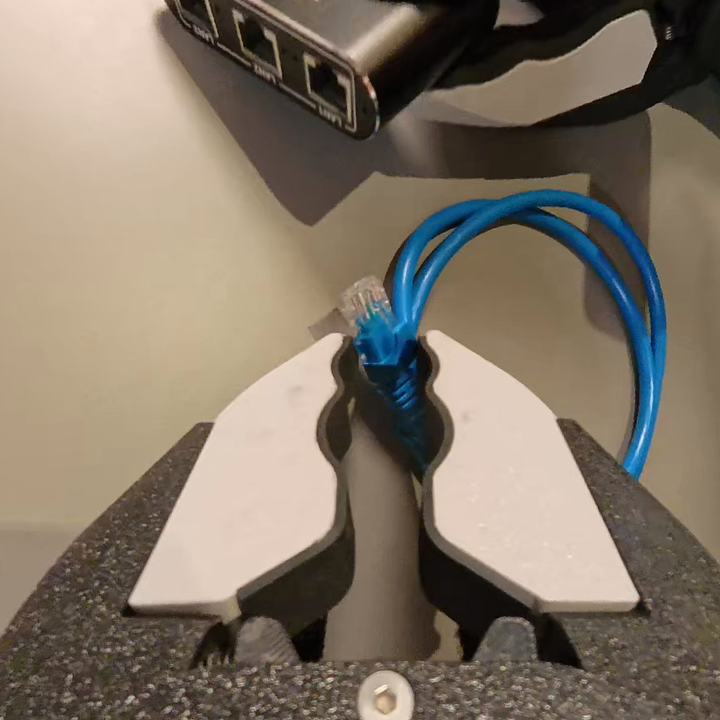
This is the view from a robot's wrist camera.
Q: Would the surface at (16, 557) be farther from the viewpoint than the surface at (157, 252)?
A: No
Q: What's the distance from my viewpoint to the table seen at (3, 175)?
A: 4.7 inches
Q: Need to know the nearer one: the surface at (385, 162) or the surface at (221, 146).
A: The surface at (221, 146)
Q: depth of the surface at (360, 315)
A: 5.1 inches
Q: what depth is the surface at (277, 354) at
A: 5.6 inches
Q: Range to the surface at (193, 133)?
A: 5.5 inches
